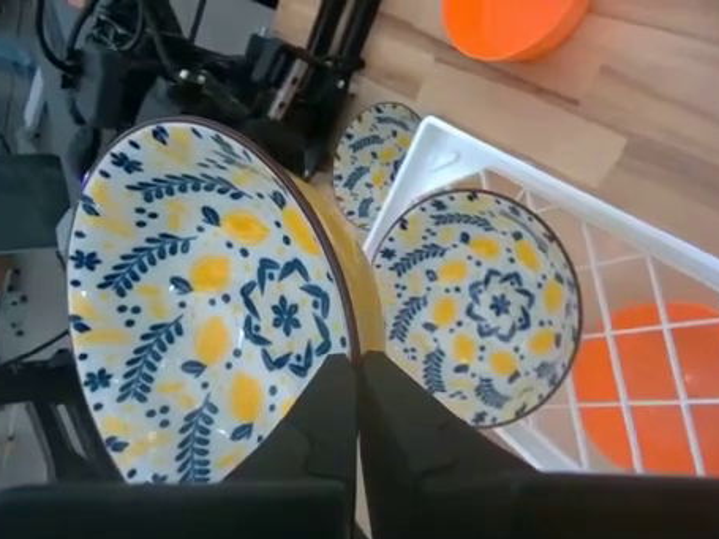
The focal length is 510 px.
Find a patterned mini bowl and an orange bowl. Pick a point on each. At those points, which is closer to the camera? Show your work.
Patterned mini bowl: at (373, 147), depth ≈ 52.2 cm
Orange bowl: at (503, 30), depth ≈ 44.0 cm
Compare the depths: 44.0 < 52.2
Answer: orange bowl
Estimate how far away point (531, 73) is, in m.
0.430
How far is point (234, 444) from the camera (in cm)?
16.9
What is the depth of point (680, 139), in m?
0.354
